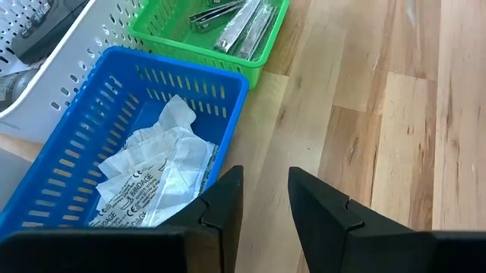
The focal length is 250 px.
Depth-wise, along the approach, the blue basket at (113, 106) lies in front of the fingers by 96mm.
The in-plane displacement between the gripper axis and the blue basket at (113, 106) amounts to 115mm to the left and 13mm up.
